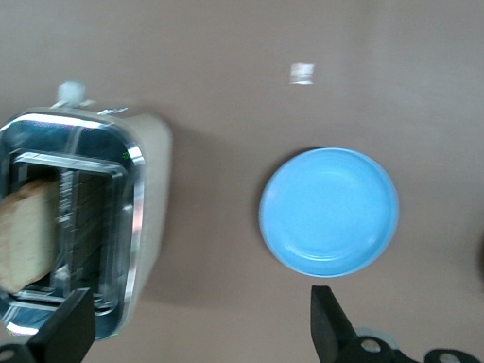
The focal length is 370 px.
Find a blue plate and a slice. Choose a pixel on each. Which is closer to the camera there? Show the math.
Blue plate: at (329, 212), depth ≈ 55.2 cm
Slice: at (22, 237), depth ≈ 34.8 cm
Compare the depths: 34.8 < 55.2
Closer to the camera: slice
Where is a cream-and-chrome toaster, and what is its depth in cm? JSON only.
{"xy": [106, 155], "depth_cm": 35.6}
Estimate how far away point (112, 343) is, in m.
0.597
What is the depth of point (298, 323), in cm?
59.0
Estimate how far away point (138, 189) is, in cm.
36.7
